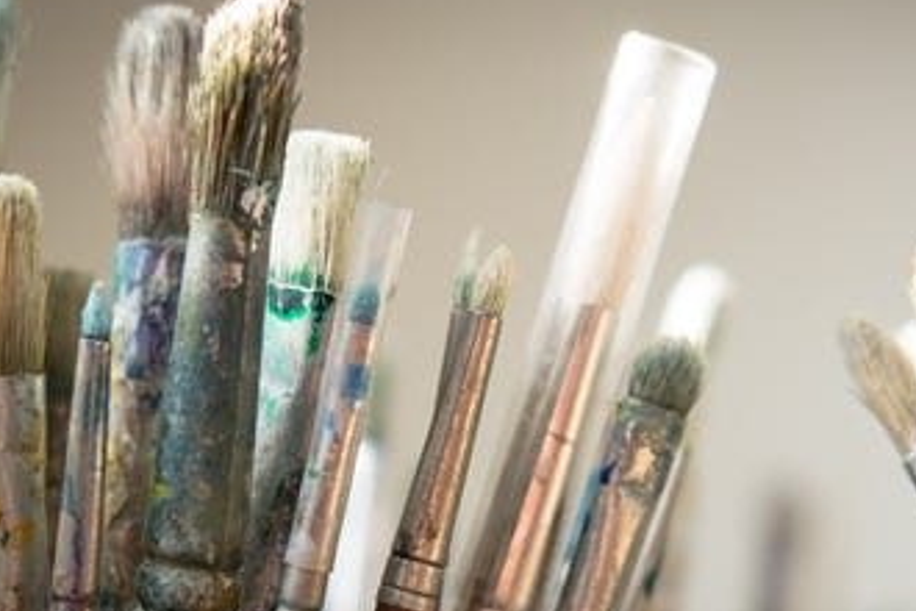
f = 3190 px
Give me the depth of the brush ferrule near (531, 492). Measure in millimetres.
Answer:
Around 455 millimetres.
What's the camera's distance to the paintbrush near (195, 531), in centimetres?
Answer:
Depth: 42.4 centimetres.
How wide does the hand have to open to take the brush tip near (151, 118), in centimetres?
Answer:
About 1.1 centimetres.
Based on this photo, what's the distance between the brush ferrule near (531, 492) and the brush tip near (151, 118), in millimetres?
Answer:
About 75 millimetres, straight-line.
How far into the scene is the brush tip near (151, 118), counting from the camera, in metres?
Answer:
I'd estimate 0.451 metres.
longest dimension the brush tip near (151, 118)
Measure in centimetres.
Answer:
My estimate is 3.2 centimetres.
